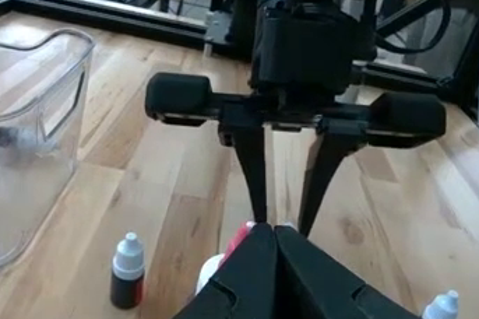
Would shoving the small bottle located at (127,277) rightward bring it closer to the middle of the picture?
yes

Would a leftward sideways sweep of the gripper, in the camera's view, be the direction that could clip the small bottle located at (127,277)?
yes

